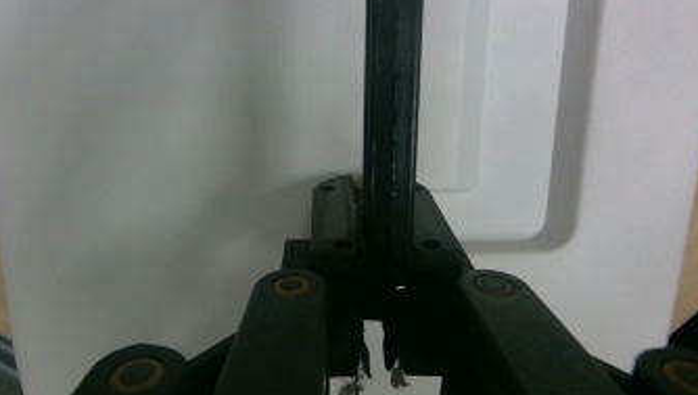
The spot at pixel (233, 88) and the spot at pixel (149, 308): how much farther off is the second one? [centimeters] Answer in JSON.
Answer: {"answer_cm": 2.7}
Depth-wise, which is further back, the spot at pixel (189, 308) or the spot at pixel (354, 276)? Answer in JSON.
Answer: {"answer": "spot at pixel (189, 308)"}
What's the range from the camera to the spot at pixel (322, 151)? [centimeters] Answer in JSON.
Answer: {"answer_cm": 12.9}
